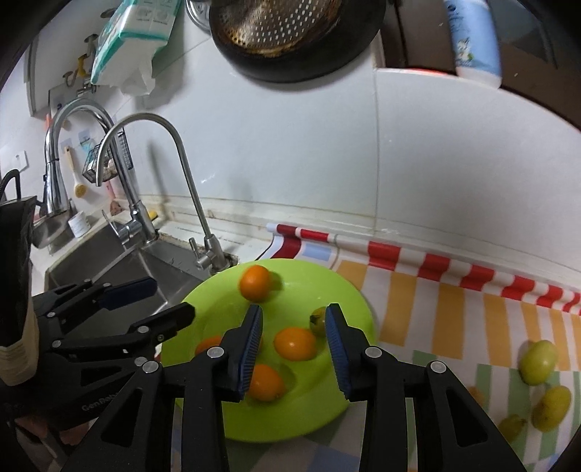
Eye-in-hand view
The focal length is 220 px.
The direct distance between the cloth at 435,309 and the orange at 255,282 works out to 21.2 centimetres.
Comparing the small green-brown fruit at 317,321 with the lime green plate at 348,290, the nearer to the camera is the small green-brown fruit.
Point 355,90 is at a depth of 19.2 centimetres.
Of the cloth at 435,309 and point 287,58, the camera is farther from the cloth at 435,309.
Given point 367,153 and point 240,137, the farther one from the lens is point 240,137.
